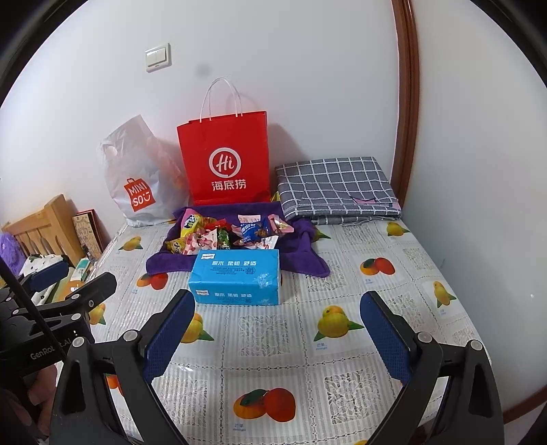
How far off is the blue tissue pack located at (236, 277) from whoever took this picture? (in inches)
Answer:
13.1 in
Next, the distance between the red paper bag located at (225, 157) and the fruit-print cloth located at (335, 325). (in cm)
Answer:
45.2 cm
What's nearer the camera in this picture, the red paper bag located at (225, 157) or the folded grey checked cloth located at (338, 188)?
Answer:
the red paper bag
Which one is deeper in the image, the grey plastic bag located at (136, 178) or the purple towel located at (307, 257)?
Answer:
the grey plastic bag
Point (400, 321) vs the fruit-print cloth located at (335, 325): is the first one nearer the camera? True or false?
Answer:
true
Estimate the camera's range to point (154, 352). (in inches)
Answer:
2.4 in
